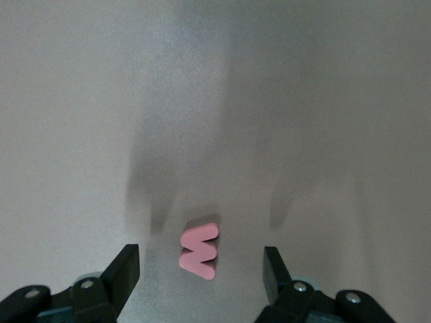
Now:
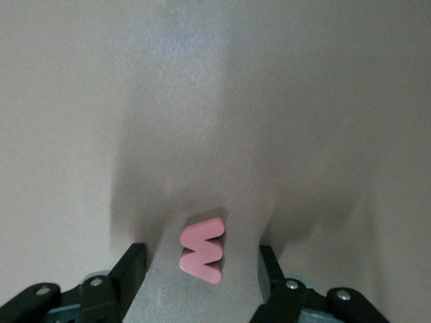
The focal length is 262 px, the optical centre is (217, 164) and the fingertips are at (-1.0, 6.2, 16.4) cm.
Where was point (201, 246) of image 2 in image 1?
[198, 247]
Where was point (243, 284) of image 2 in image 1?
[233, 280]
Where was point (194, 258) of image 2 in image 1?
[192, 257]
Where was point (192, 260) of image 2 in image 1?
[190, 259]
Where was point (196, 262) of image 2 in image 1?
[194, 261]
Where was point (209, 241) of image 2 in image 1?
[205, 242]
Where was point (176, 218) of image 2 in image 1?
[177, 222]
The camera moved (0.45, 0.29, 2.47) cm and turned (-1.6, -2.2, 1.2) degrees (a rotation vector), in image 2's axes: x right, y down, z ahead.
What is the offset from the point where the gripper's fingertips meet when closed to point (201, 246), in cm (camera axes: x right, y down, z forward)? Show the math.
Match in image 1: (198, 247)
Lens distortion: small
With the camera's turn undone = (198, 247) rotated by (1.6, 2.2, -1.2) degrees = (210, 239)
Shift in x = 210 − 201 = 9 px, too small to triangulate
Depth ≈ 14.4 cm
Right of the camera = (x − centre x) × depth ÷ focal length = (201 − 217) × 14.4 ÷ 262 = -0.9 cm
Down from the camera = (y − centre y) × depth ÷ focal length = (246 − 164) × 14.4 ÷ 262 = 4.5 cm
Offset = (right, down, depth) − fingertips = (-0.9, 4.5, 14.4) − (-1.0, 6.2, 16.4) = (0.1, -1.7, -2.0) cm
Is that point where the fingertips would close? no
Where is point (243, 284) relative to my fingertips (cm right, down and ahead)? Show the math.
Match in image 1: (233, 280)
Lens distortion: small
With the camera's turn undone = (233, 280) rotated by (1.6, 2.2, -1.2) degrees = (245, 271)
Shift in y = 271 − 284 = -13 px
Pixels from centre = 271 − 164 = 107 px
Depth = (focal length × move down − pixels from centre × move ahead) ÷ shift = (262 × 0.29 − 107 × 2.47) ÷ (-13) = (75.98 − 264.29) ÷ (-13) = -188.31 ÷ (-13) = 14.5 cm
Right of the camera = (x − centre x) × depth ÷ focal length = (243 − 217) × 14.5 ÷ 262 = 1.4 cm
Down from the camera = (y − centre y) × depth ÷ focal length = (284 − 164) × 14.5 ÷ 262 = 6.6 cm
Offset = (right, down, depth) − fingertips = (1.4, 6.6, 14.5) − (-1.0, 6.2, 16.4) = (2.4, 0.4, -1.9) cm
Is that point where the fingertips would close? maybe
